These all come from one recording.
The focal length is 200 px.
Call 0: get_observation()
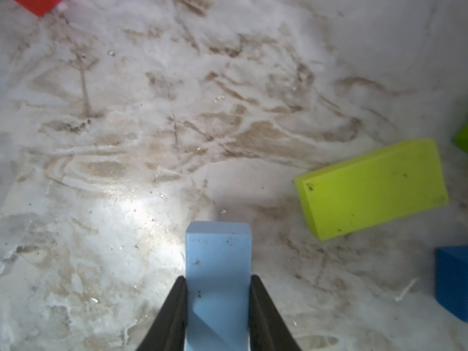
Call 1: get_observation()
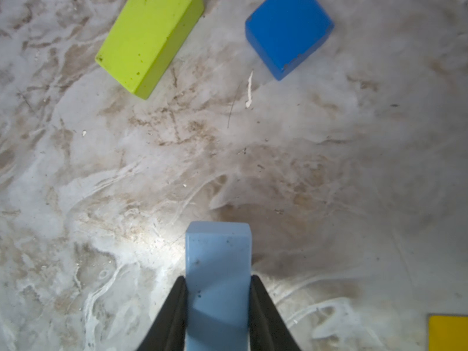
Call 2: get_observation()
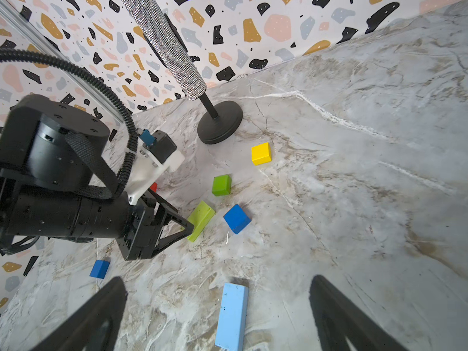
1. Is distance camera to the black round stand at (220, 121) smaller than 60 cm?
yep
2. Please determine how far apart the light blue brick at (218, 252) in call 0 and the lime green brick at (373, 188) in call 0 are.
approximately 7.8 cm
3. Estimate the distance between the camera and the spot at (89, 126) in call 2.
approximately 17.3 cm
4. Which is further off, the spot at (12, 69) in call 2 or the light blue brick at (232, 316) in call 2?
the spot at (12, 69) in call 2
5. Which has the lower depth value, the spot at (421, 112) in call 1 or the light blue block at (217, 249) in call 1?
the light blue block at (217, 249) in call 1
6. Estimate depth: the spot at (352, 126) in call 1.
approximately 11.0 cm
